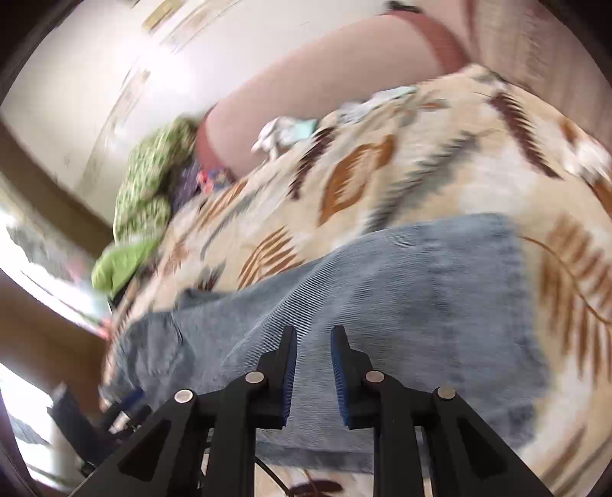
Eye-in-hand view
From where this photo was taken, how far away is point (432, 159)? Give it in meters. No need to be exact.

0.25

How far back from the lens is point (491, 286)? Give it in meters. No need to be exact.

0.12

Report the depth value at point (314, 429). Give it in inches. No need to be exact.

5

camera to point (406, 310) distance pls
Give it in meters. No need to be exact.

0.14

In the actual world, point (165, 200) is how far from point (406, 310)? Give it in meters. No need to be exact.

0.78

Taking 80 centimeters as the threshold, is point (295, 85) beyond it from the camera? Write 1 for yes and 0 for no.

0

